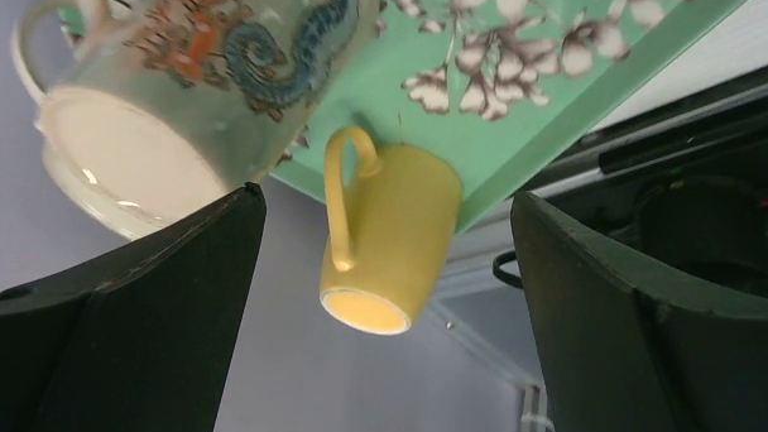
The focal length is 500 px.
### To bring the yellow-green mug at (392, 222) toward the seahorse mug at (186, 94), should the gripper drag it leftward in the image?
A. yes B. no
A

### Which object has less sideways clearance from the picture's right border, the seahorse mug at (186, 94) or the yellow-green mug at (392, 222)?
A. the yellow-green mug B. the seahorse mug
A

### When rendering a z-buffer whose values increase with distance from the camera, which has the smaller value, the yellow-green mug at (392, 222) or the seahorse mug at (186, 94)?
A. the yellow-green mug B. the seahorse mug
B

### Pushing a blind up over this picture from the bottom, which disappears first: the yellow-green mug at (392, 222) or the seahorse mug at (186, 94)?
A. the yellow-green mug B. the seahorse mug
A

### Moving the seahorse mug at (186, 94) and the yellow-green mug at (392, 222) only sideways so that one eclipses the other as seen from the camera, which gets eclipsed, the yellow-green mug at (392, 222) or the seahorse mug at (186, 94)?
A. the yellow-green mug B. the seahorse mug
A

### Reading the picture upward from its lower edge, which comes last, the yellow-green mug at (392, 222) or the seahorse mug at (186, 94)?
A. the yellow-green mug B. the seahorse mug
B

